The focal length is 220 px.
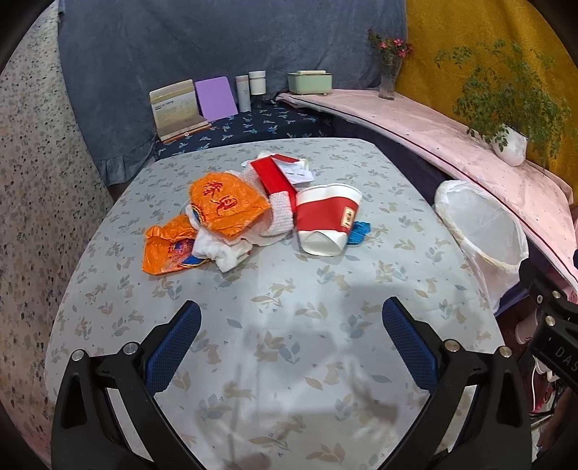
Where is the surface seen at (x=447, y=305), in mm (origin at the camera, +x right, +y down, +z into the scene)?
(194, 87, 214)

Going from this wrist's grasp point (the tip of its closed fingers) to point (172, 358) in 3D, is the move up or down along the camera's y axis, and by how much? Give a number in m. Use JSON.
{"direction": "down", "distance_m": 0.018}

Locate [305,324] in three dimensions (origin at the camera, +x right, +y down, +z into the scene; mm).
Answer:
(16, 93, 218)

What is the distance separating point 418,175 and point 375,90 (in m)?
0.854

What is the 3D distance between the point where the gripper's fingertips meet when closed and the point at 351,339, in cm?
11.9

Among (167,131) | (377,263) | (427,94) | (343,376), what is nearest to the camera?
(343,376)

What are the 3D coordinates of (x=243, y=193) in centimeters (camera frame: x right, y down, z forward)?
(-6.4, -5.7, 30.1)

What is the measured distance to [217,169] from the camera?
0.467 metres

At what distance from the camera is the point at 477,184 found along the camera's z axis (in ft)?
1.250

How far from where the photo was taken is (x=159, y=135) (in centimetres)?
70.7

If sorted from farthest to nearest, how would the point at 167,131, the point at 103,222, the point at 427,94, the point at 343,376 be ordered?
1. the point at 427,94
2. the point at 167,131
3. the point at 103,222
4. the point at 343,376

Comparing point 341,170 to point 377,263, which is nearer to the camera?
point 377,263

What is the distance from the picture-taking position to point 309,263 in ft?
0.900

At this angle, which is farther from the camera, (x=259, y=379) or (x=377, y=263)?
(x=377, y=263)

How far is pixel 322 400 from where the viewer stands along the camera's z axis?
160 millimetres

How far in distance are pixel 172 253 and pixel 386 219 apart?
32.2cm

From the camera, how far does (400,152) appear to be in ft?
2.230

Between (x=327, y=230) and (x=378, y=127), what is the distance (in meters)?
0.514

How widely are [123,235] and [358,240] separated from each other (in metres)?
0.400

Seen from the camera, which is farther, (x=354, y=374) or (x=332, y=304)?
(x=332, y=304)

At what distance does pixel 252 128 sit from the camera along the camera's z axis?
757mm

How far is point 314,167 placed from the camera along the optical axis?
0.445 m

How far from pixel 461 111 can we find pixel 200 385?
3.443 ft

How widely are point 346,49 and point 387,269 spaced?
1259 mm

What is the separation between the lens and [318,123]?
2.749ft

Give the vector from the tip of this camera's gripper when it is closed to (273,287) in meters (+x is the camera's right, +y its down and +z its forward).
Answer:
(-0.019, 0.026, 0.121)

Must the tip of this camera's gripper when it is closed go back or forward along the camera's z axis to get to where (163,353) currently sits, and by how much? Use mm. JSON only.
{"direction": "back", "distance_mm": 63}
